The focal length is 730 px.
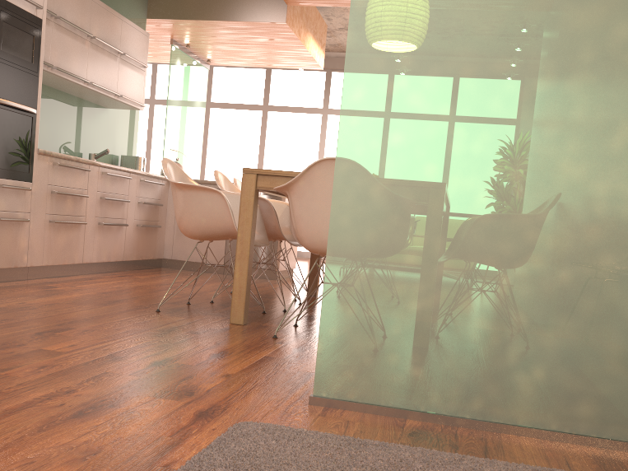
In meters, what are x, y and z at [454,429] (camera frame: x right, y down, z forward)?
(0.40, 0.56, 2.08)

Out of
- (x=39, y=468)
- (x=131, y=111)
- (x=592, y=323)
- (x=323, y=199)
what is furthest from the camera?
(x=131, y=111)

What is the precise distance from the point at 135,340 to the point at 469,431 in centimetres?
152

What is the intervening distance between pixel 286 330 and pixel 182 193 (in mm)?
941

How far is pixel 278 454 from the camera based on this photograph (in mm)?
1628

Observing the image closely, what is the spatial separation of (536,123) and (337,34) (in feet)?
30.5

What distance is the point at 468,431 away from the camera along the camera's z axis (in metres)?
2.07

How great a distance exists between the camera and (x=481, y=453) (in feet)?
6.12

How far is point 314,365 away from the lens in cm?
285

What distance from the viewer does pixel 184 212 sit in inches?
156

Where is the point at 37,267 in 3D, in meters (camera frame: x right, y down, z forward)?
(-1.94, 0.22, 5.03)

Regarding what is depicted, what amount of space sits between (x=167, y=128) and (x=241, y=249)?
5.49m

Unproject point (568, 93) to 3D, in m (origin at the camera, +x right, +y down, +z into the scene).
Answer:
(0.70, -0.39, 2.07)

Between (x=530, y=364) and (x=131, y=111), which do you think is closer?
(x=530, y=364)

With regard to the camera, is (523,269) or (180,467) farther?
(523,269)

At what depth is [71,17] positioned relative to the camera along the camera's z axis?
5798 mm

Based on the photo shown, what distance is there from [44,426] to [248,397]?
2.21 feet

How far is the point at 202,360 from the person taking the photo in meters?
2.72

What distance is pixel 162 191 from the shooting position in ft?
23.1

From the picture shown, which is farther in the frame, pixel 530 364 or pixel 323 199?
pixel 323 199

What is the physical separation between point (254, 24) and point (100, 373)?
6.14 m

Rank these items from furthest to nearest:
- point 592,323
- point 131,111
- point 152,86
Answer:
1. point 152,86
2. point 131,111
3. point 592,323

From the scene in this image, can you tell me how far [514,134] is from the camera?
2098 millimetres
